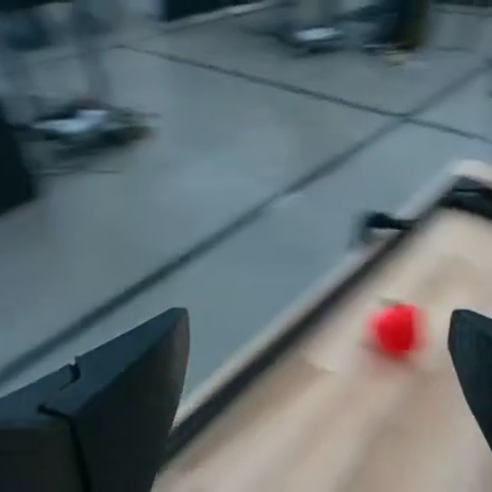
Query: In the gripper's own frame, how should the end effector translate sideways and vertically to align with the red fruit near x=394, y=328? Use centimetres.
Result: 11.1 cm right; 18.6 cm down
